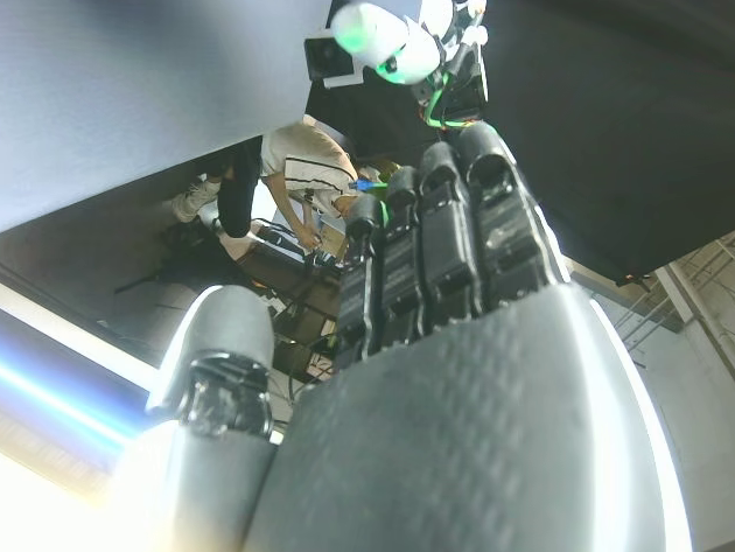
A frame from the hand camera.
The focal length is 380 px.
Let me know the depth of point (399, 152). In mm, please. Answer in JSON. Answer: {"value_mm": 1118}
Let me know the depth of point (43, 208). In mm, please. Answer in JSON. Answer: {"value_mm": 294}
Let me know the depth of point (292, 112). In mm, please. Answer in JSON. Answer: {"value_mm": 627}
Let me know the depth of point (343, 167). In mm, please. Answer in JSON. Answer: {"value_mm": 1087}
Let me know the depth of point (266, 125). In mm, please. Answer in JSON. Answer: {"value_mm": 568}
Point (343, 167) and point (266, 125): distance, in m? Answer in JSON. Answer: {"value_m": 0.532}
